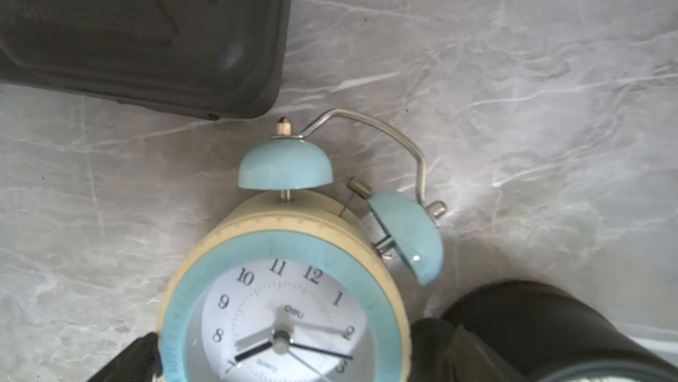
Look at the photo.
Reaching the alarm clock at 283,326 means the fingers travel 0.5 centimetres to the left, 0.2 centimetres up and 0.8 centimetres forward.
